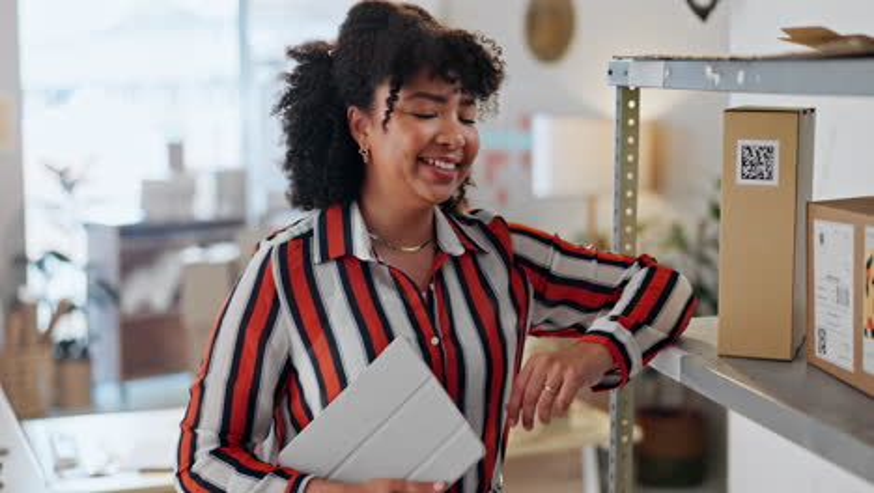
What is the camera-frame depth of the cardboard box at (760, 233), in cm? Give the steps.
Edges: (769, 107), (760, 358)
True span across the line of sight ≈ 25.7 cm
Span in pixels = √((769 - 760)² + (358 - 107)²) = 251 px
Focal length ≈ 1880 px
Distance = focal length · true span / span in pixels = 1880 · 25.7 / 251 = 192.5 cm
